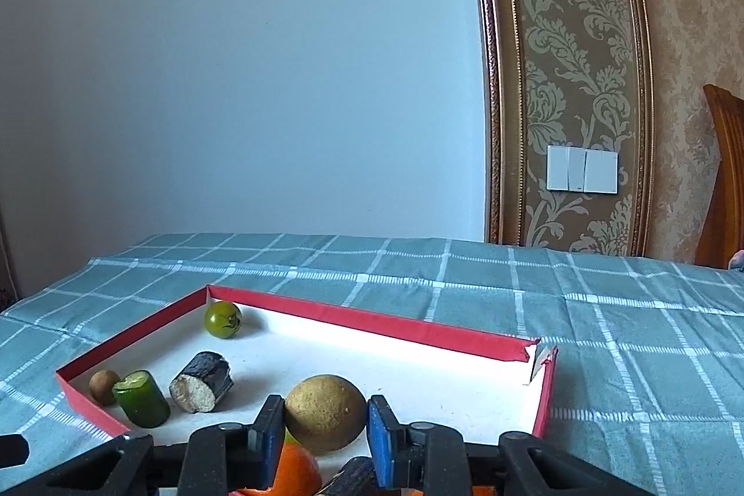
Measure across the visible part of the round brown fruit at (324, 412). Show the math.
True size ≈ 2.5 cm
Edge pixels: (297, 440), (353, 384)
Size in the image = √((353 - 297)² + (440 - 384)²) = 79 px
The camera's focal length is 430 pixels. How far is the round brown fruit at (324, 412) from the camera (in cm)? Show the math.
Distance = focal length × true size / size in the image = 430 × 2.5 / 79 = 13.6 cm
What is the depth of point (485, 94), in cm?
70.0
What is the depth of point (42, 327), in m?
0.448
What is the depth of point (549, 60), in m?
0.661
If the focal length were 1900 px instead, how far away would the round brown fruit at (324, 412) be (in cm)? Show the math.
Distance = focal length × true size / size in the image = 1900 × 2.5 / 79 = 60.1 cm
